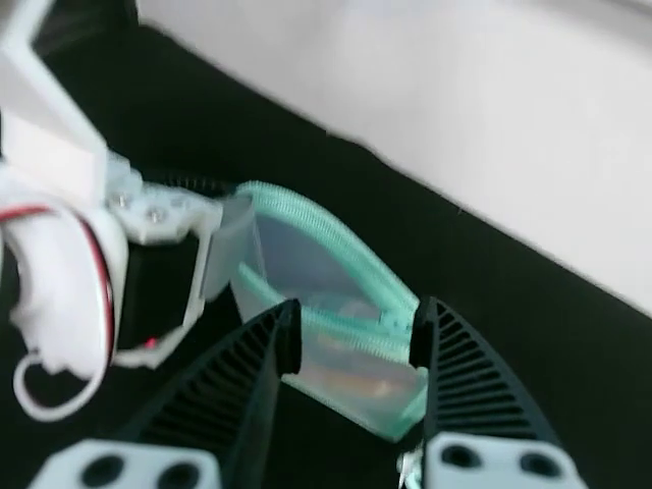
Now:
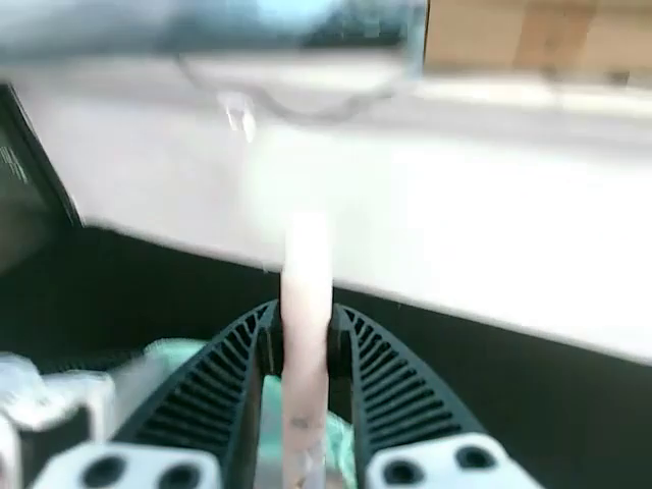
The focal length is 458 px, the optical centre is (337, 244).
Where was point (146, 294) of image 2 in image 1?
[196, 119]
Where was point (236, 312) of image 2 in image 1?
[287, 165]
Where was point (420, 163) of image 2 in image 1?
[563, 54]
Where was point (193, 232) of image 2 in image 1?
[258, 65]
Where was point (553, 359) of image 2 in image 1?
[599, 308]
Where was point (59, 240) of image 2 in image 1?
[112, 32]
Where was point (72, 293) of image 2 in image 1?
[119, 94]
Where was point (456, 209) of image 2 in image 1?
[578, 123]
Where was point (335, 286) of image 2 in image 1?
[395, 170]
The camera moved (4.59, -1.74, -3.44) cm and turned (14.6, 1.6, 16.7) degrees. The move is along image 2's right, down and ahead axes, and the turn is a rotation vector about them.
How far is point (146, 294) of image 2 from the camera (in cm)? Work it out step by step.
Same point in image 1: (196, 119)
Lens distortion: small
With the camera's turn undone = (196, 119) rotated by (-14.6, -1.6, -16.7) degrees = (173, 283)
Disparity in x = 173 − 146 = 27 px
Pixels from centre = 173 − 337 = -164 px
Depth = (focal length × move right − pixels from centre × move ahead) / disparity = (458 × 4.59 − (-164) × (-3.44)) / 27 = (2102.22 − 564.16) / 27 = 1538.06 / 27 = 57.0 cm
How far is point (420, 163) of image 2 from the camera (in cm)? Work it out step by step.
Same point in image 1: (563, 54)
Lens distortion: small
With the camera's turn undone = (563, 54) rotated by (-14.6, -1.6, -16.7) degrees = (488, 132)
Disparity in x = 488 − 420 = 68 px
Pixels from centre = 488 − 337 = 151 px
Depth = (focal length × move right − pixels from centre × move ahead) / disparity = (458 × 4.59 − 151 × (-3.44)) / 68 = (2102.22 − (-519.44)) / 68 = 2621.66 / 68 = 38.6 cm
